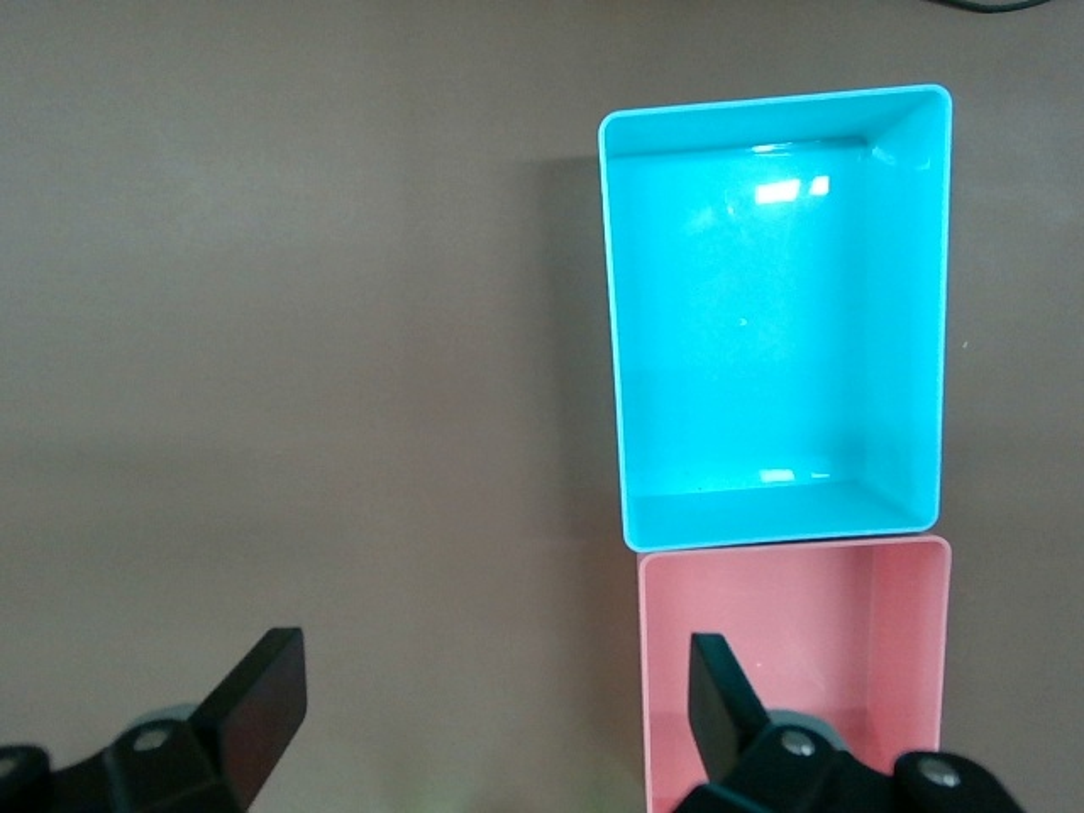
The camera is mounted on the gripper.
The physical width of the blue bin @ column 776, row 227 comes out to 25 cm.
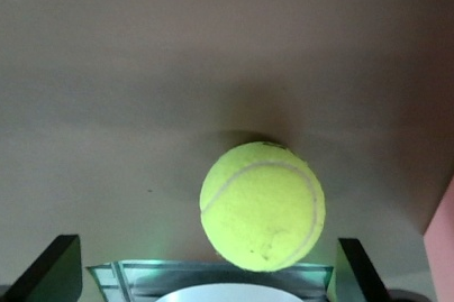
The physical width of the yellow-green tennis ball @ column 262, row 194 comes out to 7 cm.
